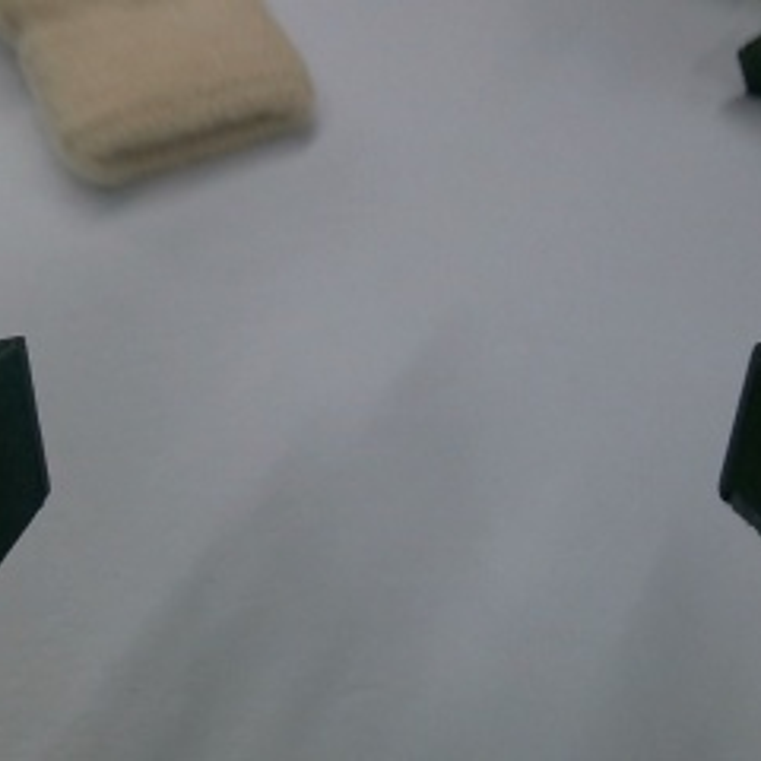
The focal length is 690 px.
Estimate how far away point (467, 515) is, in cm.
16.0
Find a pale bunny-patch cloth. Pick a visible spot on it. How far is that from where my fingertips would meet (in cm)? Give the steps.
Where the fingertips would meet: pixel (401, 393), depth ≈ 11.2 cm
Pale bunny-patch cloth: pixel (169, 80), depth ≈ 18.6 cm
Ahead = object depth - fingertip depth = 18.6 - 11.2 = 7.4 cm
Right of the fingertips ≈ -5.6 cm
Down from the fingertips ≈ -8.4 cm
Straight-line distance = sqrt(ahead^2 + right^2 + down^2) = sqrt(7.4^2 + (-5.6)^2 + (-8.4)^2) = 12.5 cm
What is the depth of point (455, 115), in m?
0.218
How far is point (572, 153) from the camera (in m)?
0.214
